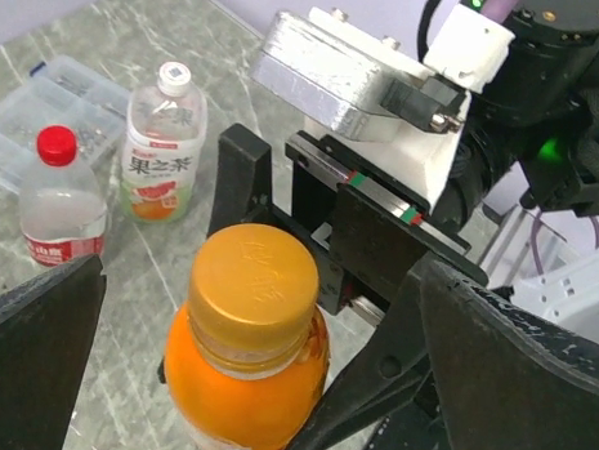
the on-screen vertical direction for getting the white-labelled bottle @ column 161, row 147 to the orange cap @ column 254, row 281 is down
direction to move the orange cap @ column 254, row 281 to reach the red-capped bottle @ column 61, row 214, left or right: left
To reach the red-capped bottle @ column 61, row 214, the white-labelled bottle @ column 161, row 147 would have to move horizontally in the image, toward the left.
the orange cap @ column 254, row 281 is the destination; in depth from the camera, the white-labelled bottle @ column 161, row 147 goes closer
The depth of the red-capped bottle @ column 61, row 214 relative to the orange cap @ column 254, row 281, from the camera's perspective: farther.
